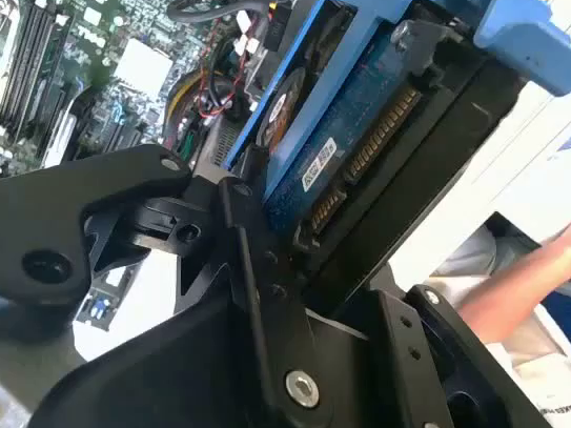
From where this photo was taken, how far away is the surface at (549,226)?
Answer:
675 millimetres
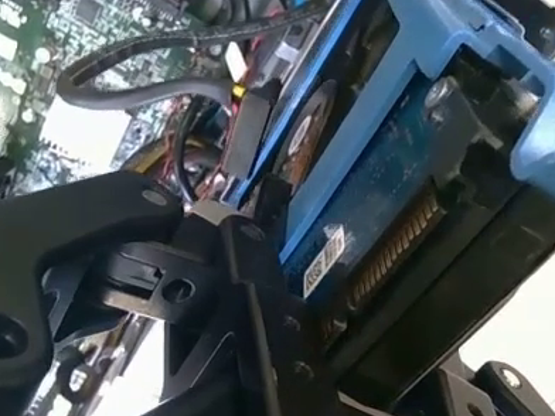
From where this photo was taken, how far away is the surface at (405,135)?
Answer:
103 millimetres
